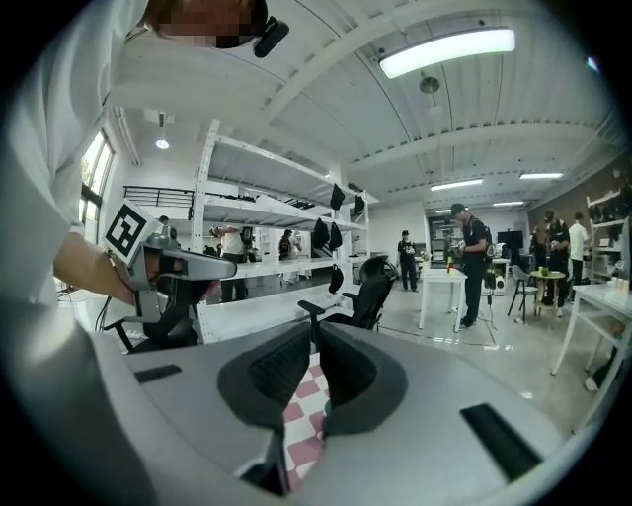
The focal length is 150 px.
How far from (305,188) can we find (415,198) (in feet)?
14.18

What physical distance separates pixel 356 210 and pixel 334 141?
4.336ft

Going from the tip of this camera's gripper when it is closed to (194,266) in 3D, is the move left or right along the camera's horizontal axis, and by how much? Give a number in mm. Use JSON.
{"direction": "left", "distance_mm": 146}

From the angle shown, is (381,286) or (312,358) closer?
(312,358)

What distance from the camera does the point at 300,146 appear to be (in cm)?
186.8

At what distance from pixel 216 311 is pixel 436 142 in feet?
11.47

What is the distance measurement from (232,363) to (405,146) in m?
3.05

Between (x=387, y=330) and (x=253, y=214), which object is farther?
(x=387, y=330)

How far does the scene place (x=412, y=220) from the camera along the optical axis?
14.309ft

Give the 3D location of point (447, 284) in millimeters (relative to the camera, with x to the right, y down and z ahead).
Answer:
(3619, 930, 3187)

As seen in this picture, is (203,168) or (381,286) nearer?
(203,168)

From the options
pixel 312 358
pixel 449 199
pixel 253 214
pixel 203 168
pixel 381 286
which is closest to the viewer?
pixel 312 358

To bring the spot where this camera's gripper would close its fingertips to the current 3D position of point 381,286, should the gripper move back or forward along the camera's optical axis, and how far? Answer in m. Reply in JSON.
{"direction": "forward", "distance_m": 0.803}

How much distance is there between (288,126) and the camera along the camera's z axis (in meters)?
1.67

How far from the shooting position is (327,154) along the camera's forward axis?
7.190 feet

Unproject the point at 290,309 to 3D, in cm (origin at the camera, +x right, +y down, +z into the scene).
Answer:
(-19.8, 49.2, 115.9)

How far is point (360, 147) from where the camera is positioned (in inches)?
87.13

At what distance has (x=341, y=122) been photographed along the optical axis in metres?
1.65

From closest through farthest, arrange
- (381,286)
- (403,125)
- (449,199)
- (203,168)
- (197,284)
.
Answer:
(197,284) → (203,168) → (381,286) → (403,125) → (449,199)

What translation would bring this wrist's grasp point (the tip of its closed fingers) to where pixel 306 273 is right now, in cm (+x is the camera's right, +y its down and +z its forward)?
(-25.4, 67.0, 445.1)

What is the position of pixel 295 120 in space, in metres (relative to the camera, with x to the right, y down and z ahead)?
(-0.256, -1.732, 1.593)

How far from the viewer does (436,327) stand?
1.55m

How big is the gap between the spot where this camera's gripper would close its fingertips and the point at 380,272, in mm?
1009

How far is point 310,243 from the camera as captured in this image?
4338mm

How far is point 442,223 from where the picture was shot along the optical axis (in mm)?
3836

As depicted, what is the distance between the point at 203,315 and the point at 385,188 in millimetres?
4627

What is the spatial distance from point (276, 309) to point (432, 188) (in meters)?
3.84
